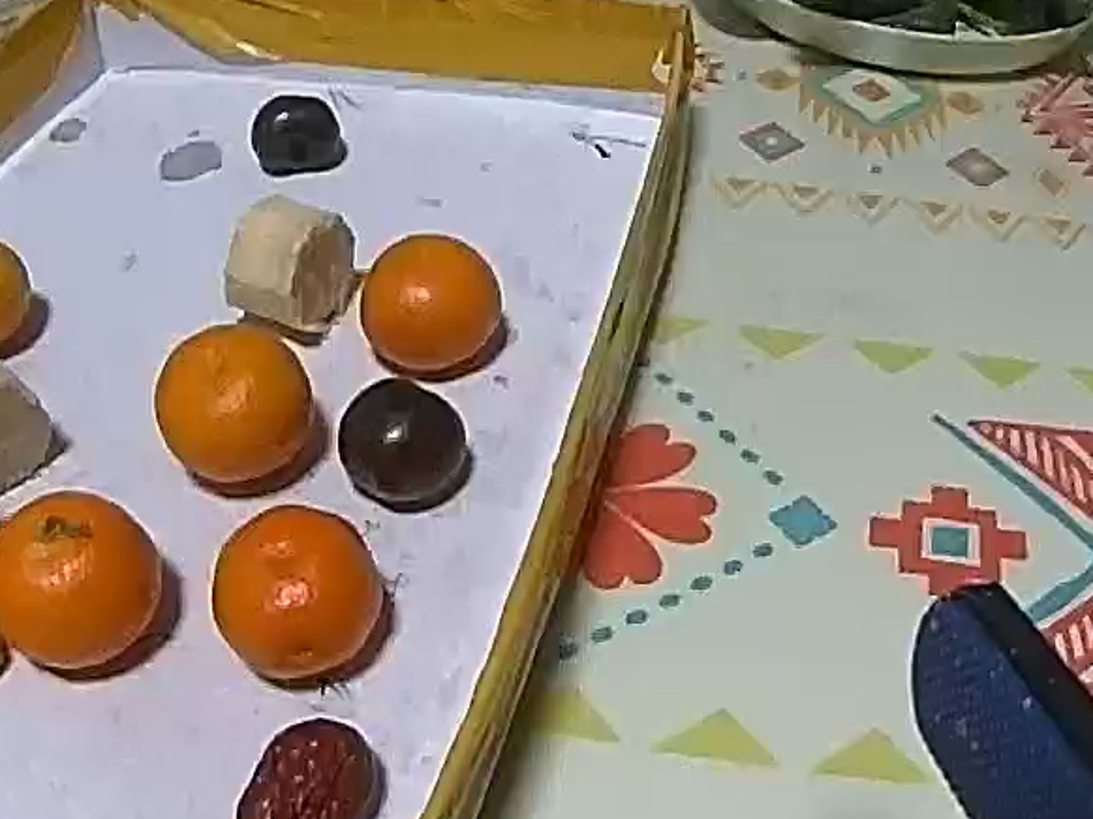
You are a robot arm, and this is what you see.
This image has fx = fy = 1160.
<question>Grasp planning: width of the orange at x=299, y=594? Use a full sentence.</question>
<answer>The real-world width of the orange at x=299, y=594 is close to 3.1 centimetres.</answer>
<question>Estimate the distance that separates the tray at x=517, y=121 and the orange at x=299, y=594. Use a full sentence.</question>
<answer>The distance of the tray at x=517, y=121 from the orange at x=299, y=594 is about 21.5 centimetres.</answer>
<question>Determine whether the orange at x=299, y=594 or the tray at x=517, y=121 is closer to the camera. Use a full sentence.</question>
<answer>In the depth comparison of the orange at x=299, y=594 and the tray at x=517, y=121, the closer one is the orange.</answer>
